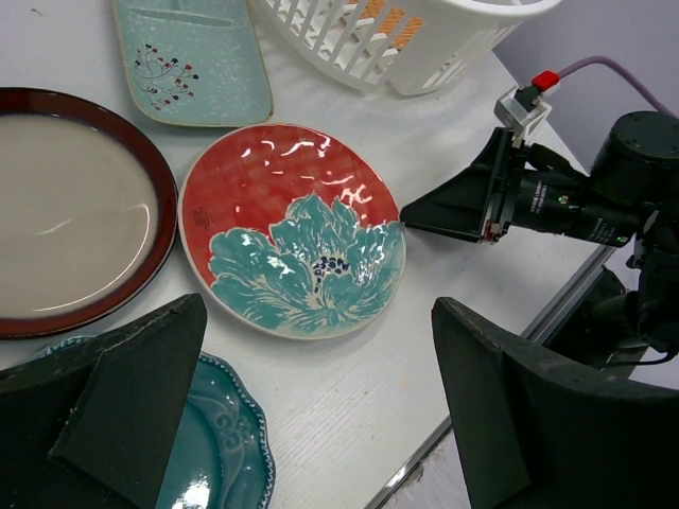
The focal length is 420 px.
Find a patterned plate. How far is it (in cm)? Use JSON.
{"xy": [291, 228], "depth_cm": 39.4}
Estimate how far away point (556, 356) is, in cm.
8.9
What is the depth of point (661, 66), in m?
0.578
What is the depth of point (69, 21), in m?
0.388
